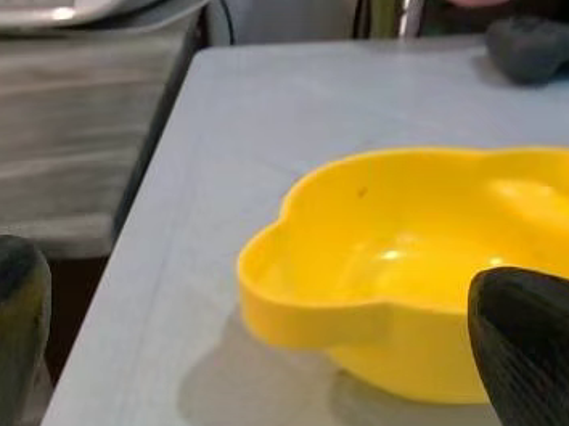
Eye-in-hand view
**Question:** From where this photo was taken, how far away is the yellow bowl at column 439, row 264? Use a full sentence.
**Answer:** The yellow bowl at column 439, row 264 is at a depth of 27 centimetres.

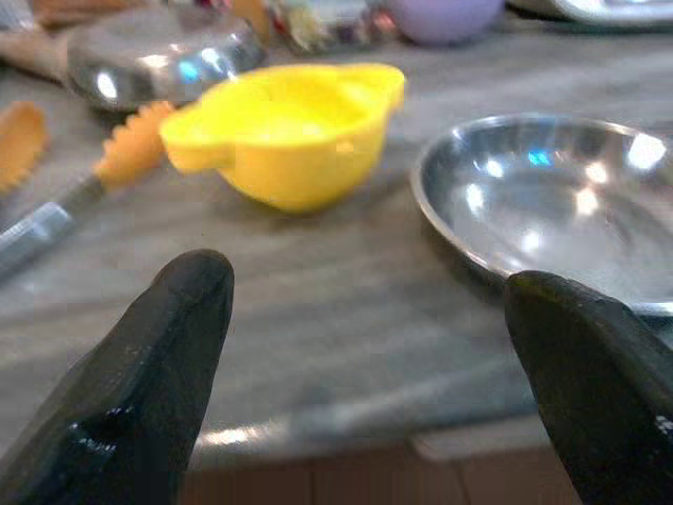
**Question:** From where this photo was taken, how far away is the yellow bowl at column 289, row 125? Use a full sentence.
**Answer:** The yellow bowl at column 289, row 125 is at a depth of 28 centimetres.

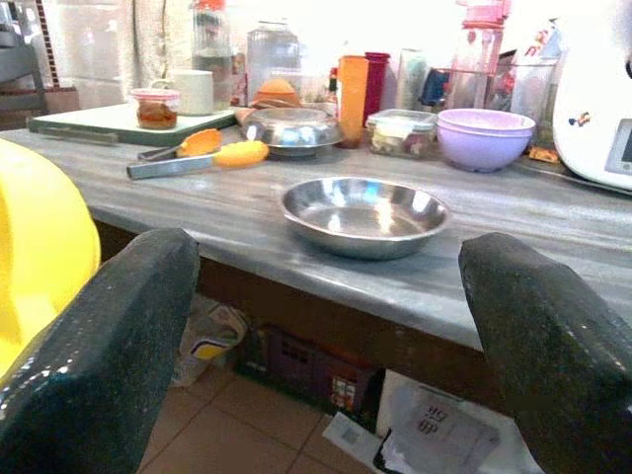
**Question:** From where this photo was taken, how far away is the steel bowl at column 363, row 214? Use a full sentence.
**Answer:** The steel bowl at column 363, row 214 is at a depth of 41 centimetres.

